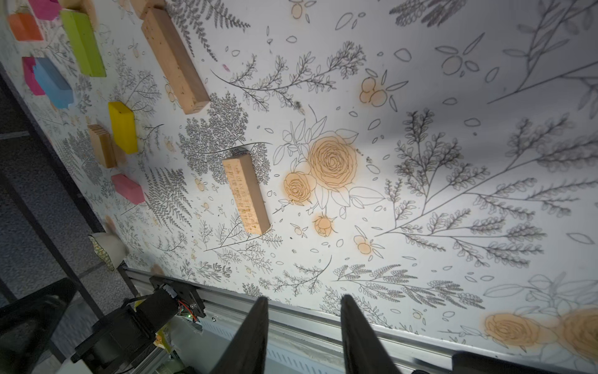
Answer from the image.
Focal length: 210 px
The green block at pixel <75, 21>: nearer than 60 cm to the end effector's fingertips? Yes or no? -> yes
how far is the hand from the yellow block at pixel <121, 114> at the finger tips -> 31.3 cm
Sideways adjustment for the pink block at pixel <125, 186>? -> left: 29.0 cm
remaining fingertip advance to the pink block at pixel <125, 186>? -> 24.1 cm
